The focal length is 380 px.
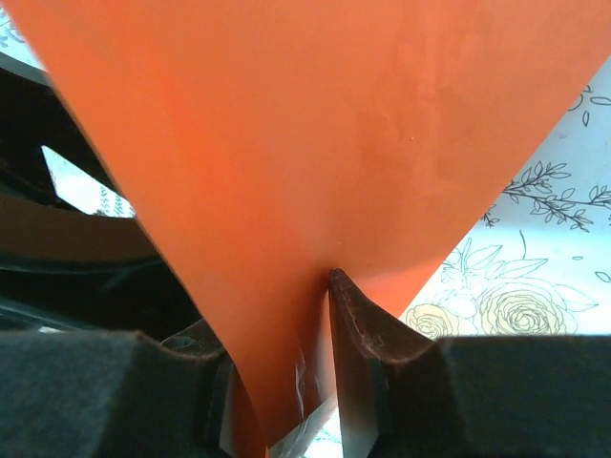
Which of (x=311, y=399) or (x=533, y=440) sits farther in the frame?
(x=311, y=399)

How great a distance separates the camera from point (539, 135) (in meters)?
0.14

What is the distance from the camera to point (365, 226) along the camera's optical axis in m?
0.15

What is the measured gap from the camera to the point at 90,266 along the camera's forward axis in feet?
0.29

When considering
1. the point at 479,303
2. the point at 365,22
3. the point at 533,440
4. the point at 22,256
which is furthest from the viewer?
the point at 479,303

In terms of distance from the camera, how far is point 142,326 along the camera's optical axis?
116 mm

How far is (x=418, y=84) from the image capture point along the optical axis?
0.13 metres

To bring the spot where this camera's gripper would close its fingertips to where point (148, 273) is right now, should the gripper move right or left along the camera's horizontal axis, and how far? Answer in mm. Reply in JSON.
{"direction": "left", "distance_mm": 46}

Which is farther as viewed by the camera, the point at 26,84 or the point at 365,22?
the point at 26,84

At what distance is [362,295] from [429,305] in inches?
3.49

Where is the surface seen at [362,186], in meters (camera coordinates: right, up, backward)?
(0.021, 0.015, -0.141)

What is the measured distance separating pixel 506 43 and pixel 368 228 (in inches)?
3.12

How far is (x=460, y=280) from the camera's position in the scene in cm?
17.3

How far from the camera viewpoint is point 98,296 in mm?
104

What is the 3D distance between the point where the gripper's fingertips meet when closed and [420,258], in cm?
5.6

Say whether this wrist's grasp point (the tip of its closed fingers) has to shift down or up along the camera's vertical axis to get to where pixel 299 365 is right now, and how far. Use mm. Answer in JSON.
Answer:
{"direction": "down", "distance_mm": 24}

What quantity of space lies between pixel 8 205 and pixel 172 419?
7.0cm

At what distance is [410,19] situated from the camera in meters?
0.12

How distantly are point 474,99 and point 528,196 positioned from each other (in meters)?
0.04

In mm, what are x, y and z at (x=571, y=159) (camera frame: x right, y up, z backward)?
(96, 25, -136)

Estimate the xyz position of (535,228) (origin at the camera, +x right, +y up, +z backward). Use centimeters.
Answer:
(9.1, 0.0, -14.9)

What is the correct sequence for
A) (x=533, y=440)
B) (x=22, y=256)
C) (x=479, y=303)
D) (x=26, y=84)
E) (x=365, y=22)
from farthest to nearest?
(x=479, y=303) > (x=26, y=84) > (x=365, y=22) > (x=22, y=256) > (x=533, y=440)

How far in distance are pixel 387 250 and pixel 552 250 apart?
65mm

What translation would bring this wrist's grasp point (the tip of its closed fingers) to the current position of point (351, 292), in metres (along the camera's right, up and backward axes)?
(0.015, 0.000, 0.036)

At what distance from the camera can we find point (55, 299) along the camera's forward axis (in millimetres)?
90
